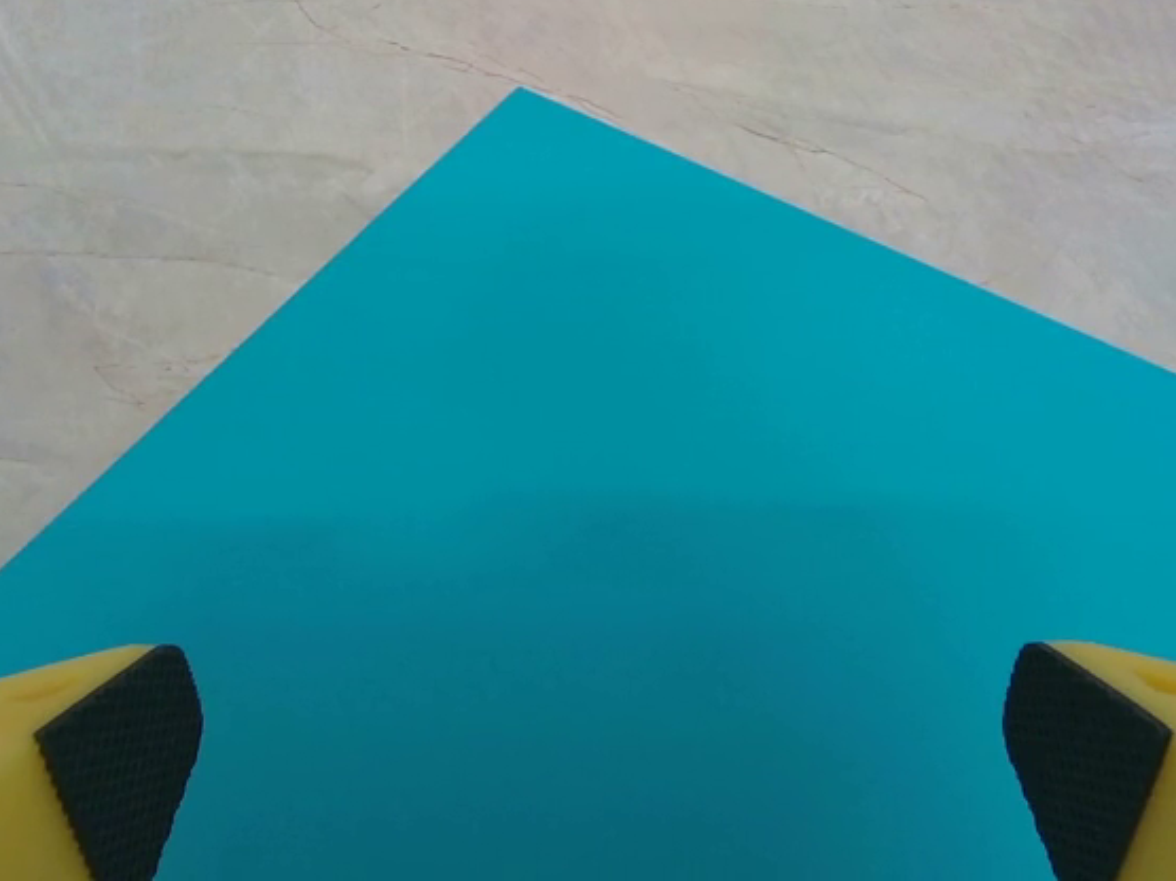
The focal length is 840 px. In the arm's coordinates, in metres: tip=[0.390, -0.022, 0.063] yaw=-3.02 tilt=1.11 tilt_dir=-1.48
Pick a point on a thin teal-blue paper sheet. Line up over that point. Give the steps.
Thin teal-blue paper sheet: pixel (619, 532)
Going straight down, the gripper lands at: (576, 777)
Gap right in the image ≈ 0.008 m
Gap up in the image ≈ 0.041 m
Image right, in the arm's axes = (cos(yaw), sin(yaw)) = (cos(-3.02), sin(-3.02)) = (-0.993, -0.121)
Image up, in the arm's axes = (-sin(yaw), cos(yaw)) = (0.121, -0.993)
Move = gap right × image right + gap up × image up = 0.008 × (-0.993, -0.121) + 0.041 × (0.121, -0.993) = (-0.003, -0.042) m
New position = tip + move = (0.390, -0.022) + (-0.003, -0.042) = (0.387, -0.064) m
Distance to move = √((-0.003)² + (-0.042)²) = 0.042 m
Lined up already (within 0.02 m)? 0.042 ≥ 0.02, so no
